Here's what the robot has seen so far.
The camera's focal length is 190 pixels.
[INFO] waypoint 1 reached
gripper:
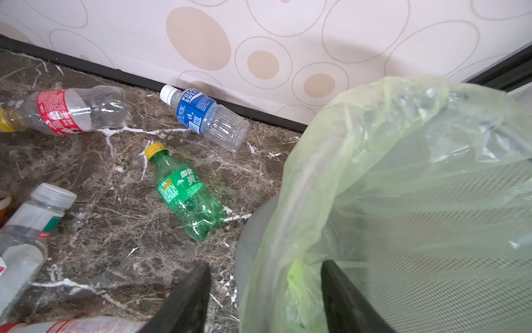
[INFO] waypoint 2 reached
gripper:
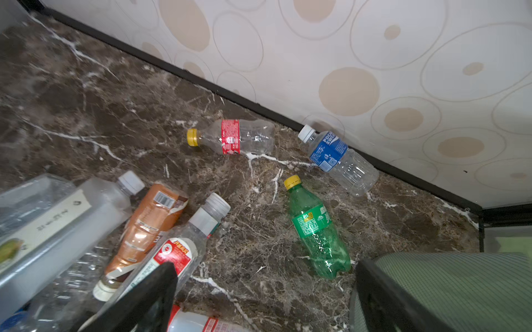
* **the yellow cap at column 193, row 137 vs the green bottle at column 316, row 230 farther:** The yellow cap.
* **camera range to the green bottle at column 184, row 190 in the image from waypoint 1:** 27.4 centimeters.
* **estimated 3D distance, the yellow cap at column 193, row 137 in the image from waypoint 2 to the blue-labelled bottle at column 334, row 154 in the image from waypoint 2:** 25.7 centimeters.
